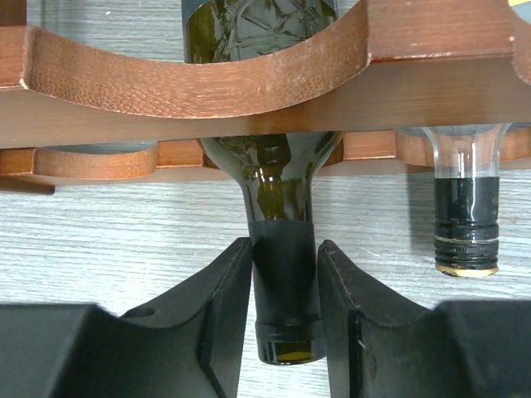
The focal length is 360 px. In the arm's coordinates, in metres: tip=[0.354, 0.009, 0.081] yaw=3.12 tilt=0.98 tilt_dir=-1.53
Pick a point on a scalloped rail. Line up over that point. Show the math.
Scalloped rail: pixel (405, 66)
Where the gripper would land: (283, 246)
Error right in the picture ≈ 0.032 m
Error up in the picture ≈ 0.036 m
Picture right, in the arm's axes = (cos(yaw), sin(yaw)) = (cos(3.12), sin(3.12)) = (-1.000, 0.022)
Picture up, in the arm's axes = (-sin(yaw), cos(yaw)) = (-0.022, -1.000)
Move = error right * picture right + error up * picture up = 0.032 * (-1.000, 0.022) + 0.036 * (-0.022, -1.000) = (-0.033, -0.035) m
Target = tip + move = (0.354, 0.009) + (-0.033, -0.035) = (0.321, -0.026) m
Length of the move = sqrt((-0.033)^2 + (-0.035)^2) = 0.048 m
Lined up already (within 0.02 m)? 0.048 >= 0.02, so no
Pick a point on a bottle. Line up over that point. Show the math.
Bottle: pixel (236, 29)
Where the gripper would land: (283, 246)
Error right in the picture ≈ -0.013 m
Error up in the picture ≈ 0.076 m
Picture right, in the arm's axes = (cos(yaw), sin(yaw)) = (cos(3.12), sin(3.12)) = (-1.000, 0.022)
Picture up, in the arm's axes = (-sin(yaw), cos(yaw)) = (-0.022, -1.000)
Move = error right * picture right + error up * picture up = -0.013 * (-1.000, 0.022) + 0.076 * (-0.022, -1.000) = (0.011, -0.076) m
Target = tip + move = (0.354, 0.009) + (0.011, -0.076) = (0.365, -0.067) m
Length of the move = sqrt(0.011^2 + (-0.076)^2) = 0.077 m
Lined up already (within 0.02 m)? 0.077 >= 0.02, so no
